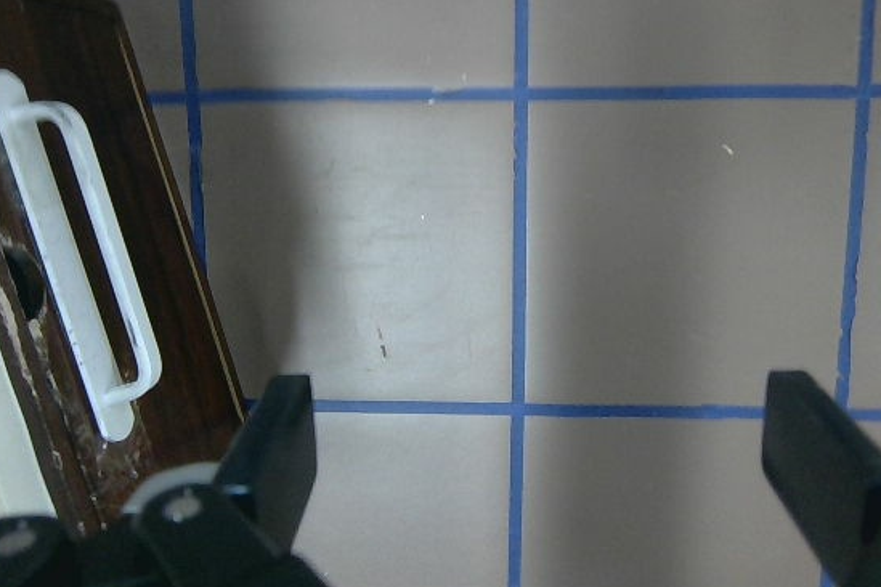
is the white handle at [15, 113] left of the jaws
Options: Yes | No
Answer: Yes
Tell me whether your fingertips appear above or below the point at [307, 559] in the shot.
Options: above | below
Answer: above
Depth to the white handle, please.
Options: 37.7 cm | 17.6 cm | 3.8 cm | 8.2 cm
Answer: 37.7 cm
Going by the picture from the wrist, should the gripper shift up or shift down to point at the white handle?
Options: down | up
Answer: up
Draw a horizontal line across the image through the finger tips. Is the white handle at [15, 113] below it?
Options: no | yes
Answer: no
